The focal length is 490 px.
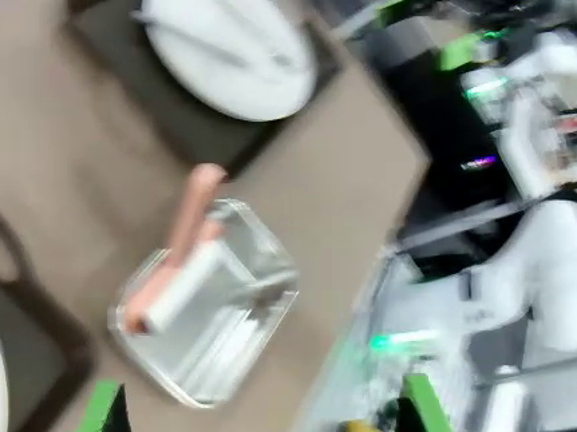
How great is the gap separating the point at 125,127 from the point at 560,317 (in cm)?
65.8

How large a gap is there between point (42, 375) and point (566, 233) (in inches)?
30.62

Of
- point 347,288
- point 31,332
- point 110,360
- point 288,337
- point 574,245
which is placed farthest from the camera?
point 574,245

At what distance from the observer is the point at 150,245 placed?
0.456 meters

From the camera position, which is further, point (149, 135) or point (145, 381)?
point (149, 135)

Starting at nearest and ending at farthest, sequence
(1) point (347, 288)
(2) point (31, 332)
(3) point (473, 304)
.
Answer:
(2) point (31, 332) < (1) point (347, 288) < (3) point (473, 304)

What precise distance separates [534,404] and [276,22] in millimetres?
1232

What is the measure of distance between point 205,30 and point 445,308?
1.974 feet

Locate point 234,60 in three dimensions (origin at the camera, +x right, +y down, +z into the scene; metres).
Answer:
(-0.069, -0.209, 0.628)

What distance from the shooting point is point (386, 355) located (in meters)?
0.866

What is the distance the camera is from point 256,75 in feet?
2.115

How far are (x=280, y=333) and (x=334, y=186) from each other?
0.241 metres

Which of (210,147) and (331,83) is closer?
(210,147)

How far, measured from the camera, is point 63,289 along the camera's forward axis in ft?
1.254

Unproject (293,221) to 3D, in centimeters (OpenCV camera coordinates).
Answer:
(0.7, 0.7, 60.4)

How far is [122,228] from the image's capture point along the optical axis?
44.2 cm

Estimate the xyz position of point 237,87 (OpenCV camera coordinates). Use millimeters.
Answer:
(-64, -166, 611)

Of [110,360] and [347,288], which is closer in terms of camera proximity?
[110,360]

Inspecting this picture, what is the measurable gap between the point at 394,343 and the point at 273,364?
16.99 inches

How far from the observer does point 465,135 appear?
1698 mm

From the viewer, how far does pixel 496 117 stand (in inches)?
67.68

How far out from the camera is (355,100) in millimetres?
800

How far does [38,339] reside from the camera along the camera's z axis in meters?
0.349
